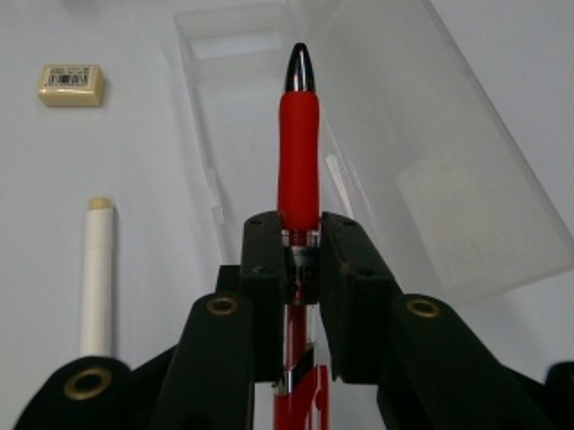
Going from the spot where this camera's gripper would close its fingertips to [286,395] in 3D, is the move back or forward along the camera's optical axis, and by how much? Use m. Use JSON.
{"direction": "back", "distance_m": 0.031}

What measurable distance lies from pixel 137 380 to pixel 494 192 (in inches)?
5.32

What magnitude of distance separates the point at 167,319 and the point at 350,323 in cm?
13.3

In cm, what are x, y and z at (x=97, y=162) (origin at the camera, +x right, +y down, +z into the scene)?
(-10.6, -3.0, 21.1)

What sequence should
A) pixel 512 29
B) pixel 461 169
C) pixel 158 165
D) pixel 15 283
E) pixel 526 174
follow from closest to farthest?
1. pixel 526 174
2. pixel 461 169
3. pixel 15 283
4. pixel 158 165
5. pixel 512 29

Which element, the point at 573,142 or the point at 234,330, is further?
the point at 573,142

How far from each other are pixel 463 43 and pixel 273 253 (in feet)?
0.894

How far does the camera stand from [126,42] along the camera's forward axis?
25.0 cm

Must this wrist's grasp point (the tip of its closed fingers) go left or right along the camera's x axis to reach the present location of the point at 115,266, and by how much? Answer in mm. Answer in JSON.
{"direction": "left", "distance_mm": 86}

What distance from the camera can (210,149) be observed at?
0.729 ft

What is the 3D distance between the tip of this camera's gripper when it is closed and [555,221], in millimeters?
85

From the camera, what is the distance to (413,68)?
0.174 metres

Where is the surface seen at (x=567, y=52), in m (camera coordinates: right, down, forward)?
(0.197, -0.114, 0.287)

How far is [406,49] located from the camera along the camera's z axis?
0.576 ft

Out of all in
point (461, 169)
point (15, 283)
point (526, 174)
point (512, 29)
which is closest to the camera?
point (526, 174)

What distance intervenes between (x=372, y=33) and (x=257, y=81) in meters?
0.081

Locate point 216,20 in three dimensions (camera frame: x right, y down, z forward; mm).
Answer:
(-48, -131, 258)

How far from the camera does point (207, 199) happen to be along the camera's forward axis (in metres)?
0.209

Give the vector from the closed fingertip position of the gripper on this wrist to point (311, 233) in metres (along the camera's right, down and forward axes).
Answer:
(0.005, -0.002, -0.022)

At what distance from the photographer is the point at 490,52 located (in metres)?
0.280

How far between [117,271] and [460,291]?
0.504ft

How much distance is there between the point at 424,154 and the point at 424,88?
2.8 cm

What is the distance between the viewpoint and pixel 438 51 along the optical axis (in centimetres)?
16.3

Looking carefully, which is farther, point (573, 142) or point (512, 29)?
point (512, 29)

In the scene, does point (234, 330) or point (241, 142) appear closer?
point (234, 330)

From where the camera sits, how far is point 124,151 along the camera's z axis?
0.215m

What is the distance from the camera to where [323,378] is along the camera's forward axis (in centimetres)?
8.4
